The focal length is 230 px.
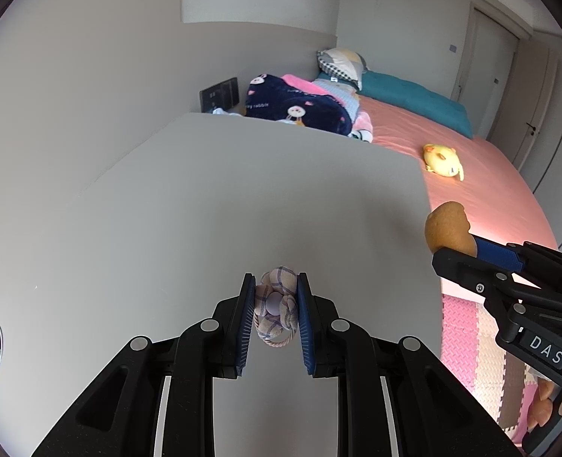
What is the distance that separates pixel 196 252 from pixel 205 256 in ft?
0.034

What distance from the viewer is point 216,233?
0.225 m

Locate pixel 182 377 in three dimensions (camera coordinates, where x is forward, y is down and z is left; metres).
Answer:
(0.050, 0.042, 0.027)

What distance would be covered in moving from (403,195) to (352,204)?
0.299 feet

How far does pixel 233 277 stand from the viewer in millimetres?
194

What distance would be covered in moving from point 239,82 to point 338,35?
239.1 cm

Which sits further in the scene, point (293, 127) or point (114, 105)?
point (293, 127)

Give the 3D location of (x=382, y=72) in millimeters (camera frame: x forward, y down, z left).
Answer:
(2115, -1870, -1222)

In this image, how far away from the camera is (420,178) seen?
0.321 m

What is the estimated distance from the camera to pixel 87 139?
0.241m

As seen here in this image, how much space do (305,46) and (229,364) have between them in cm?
148.8

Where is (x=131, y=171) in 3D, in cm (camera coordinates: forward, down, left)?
(29.5, -8.8, 22.8)

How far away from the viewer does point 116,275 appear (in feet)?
0.597

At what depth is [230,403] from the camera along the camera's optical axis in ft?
0.408

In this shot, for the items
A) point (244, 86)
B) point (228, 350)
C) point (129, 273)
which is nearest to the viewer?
point (228, 350)

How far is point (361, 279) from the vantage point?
19.8cm

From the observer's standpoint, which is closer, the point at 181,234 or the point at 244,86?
the point at 181,234

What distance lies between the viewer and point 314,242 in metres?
0.224

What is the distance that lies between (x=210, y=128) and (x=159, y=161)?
0.123 m

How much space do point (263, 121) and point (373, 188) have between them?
24.8 cm

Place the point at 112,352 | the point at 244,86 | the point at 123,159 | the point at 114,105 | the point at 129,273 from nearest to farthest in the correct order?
the point at 112,352 → the point at 129,273 → the point at 114,105 → the point at 123,159 → the point at 244,86

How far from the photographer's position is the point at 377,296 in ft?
0.614
